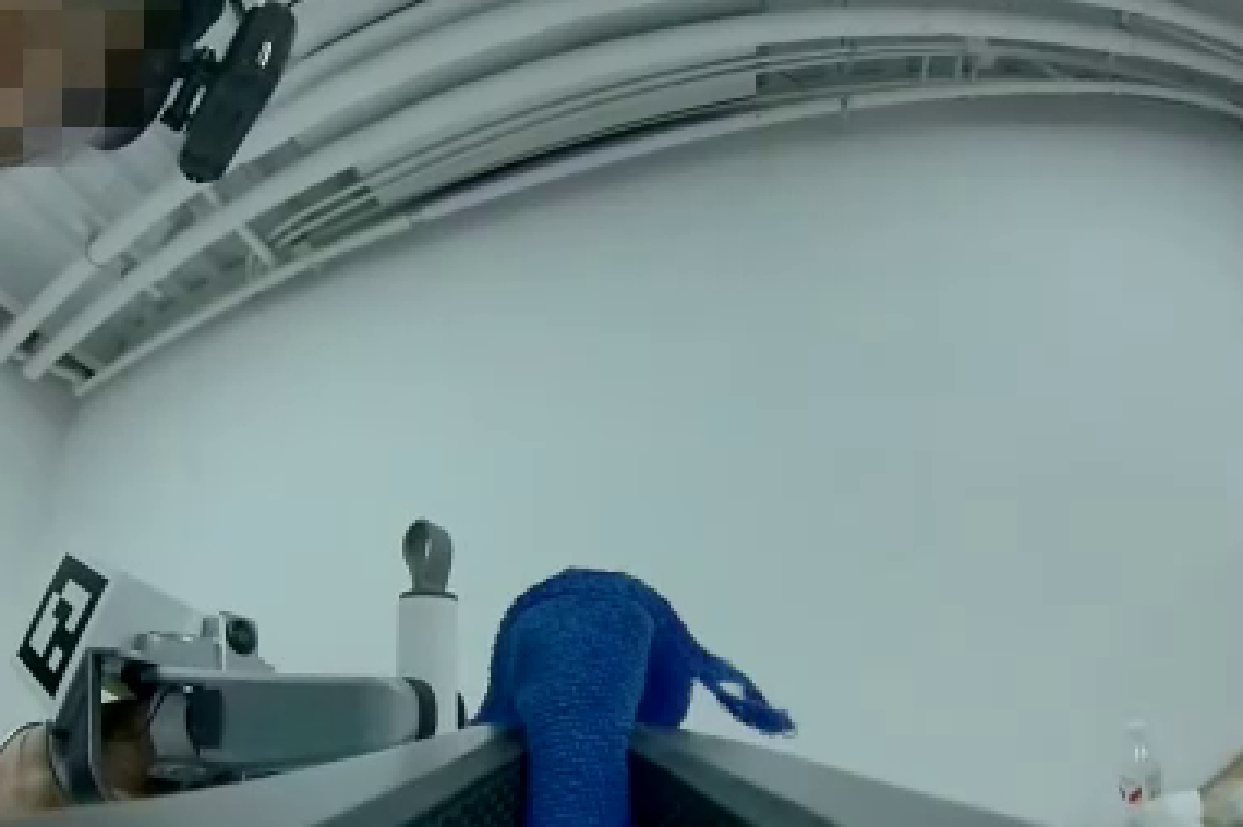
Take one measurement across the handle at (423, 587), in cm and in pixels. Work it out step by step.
True size ~ 6.2 cm
Edges: (420, 520), (429, 687)
Size in pixels = sqrt((429 - 420)**2 + (687 - 520)**2) = 167 px
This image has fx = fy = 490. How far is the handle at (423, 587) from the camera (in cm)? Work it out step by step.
Depth = focal length * true size / size in pixels = 490 * 6.2 / 167 = 18.2 cm
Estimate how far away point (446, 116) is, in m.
1.133
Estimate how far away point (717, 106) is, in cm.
127.8
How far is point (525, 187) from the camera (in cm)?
132.6
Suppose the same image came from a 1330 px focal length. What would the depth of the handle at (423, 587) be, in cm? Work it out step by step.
Depth = focal length * true size / size in pixels = 1330 * 6.2 / 167 = 49.4 cm
